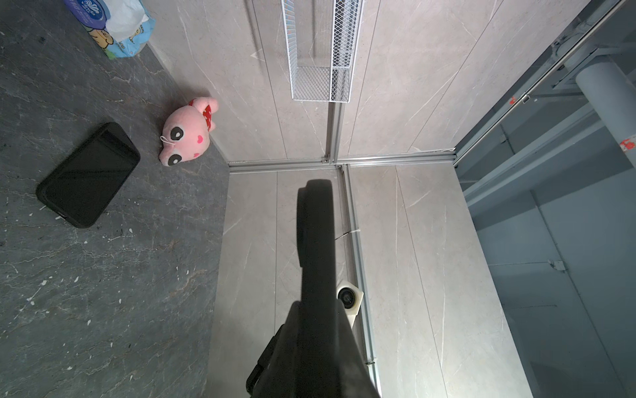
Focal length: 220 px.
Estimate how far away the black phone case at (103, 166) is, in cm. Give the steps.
Actual size ≈ 14.7 cm
Endpoints: (57, 213), (130, 140)
Apparent size = √((130 − 57)² + (213 − 140)²) = 103 px
Distance = focal length × actual size ÷ apparent size = 220 × 14.7 ÷ 103 = 31.4 cm
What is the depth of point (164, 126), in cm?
45.4
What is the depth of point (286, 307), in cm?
74.2
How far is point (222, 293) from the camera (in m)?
0.76
